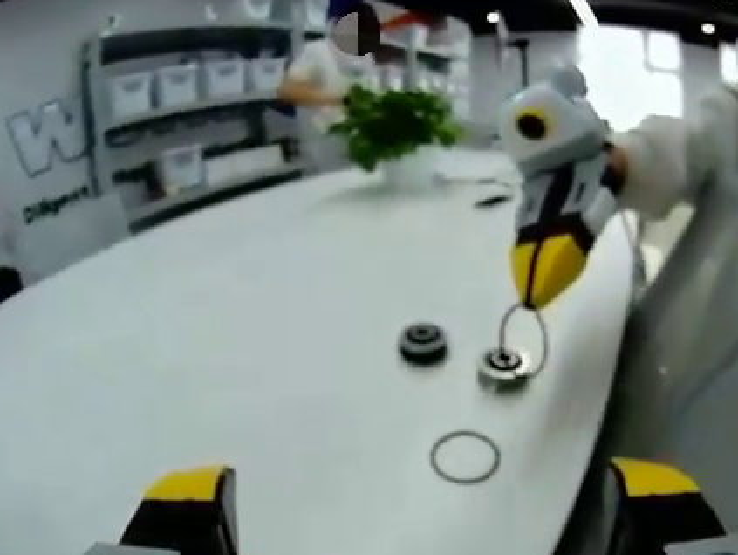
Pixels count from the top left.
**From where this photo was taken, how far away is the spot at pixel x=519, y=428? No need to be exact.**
23 centimetres

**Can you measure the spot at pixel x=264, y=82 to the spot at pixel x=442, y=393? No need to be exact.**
250 centimetres

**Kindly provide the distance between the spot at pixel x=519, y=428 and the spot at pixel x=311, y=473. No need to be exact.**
14 centimetres

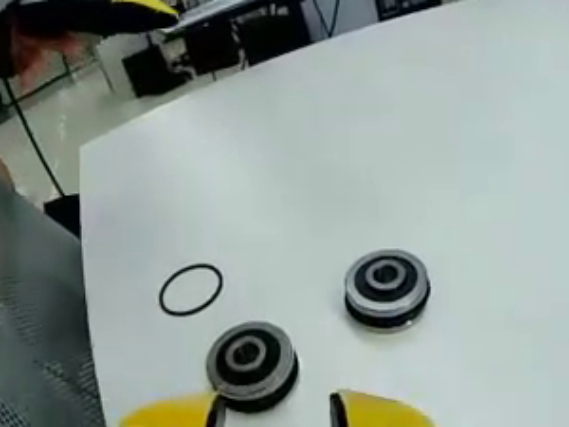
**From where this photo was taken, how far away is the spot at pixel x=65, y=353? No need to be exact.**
24 centimetres

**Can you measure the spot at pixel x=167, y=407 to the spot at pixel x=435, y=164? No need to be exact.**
26 centimetres

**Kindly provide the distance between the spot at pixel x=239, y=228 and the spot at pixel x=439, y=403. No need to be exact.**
18 centimetres

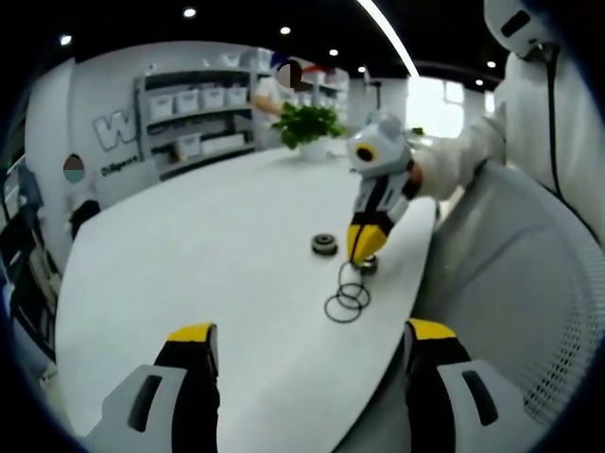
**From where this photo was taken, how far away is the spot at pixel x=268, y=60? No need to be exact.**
208 centimetres

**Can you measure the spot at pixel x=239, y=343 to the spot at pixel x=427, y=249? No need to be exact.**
33 centimetres

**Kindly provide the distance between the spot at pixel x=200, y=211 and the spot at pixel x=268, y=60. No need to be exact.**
290 centimetres

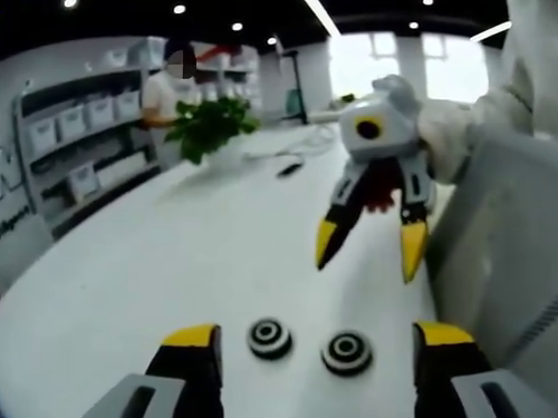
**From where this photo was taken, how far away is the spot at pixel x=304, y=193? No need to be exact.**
55 centimetres

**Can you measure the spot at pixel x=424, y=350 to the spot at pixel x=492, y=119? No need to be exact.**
28 centimetres

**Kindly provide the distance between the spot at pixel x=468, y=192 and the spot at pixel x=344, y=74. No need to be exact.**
510 centimetres

